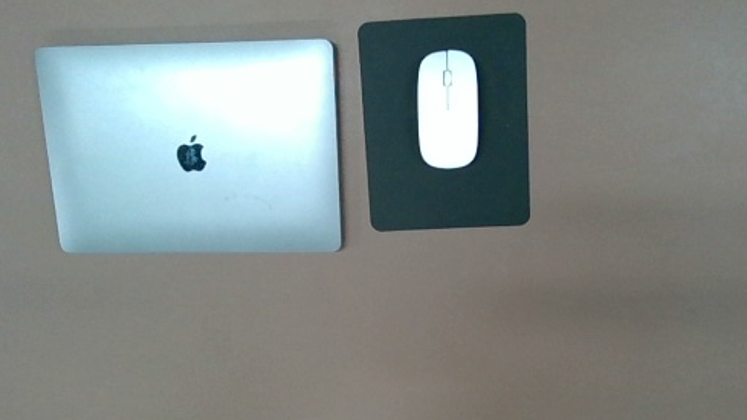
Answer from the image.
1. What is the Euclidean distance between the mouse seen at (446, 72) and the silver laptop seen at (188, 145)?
I get 27.3 cm.
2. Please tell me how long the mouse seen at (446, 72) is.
It's about 11.5 cm long.
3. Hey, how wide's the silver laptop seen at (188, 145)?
Maybe 21.1 cm.
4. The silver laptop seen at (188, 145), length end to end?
I'd guess 30.6 cm.
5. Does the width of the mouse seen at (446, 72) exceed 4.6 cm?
yes
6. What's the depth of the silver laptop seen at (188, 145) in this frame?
60.3 cm.
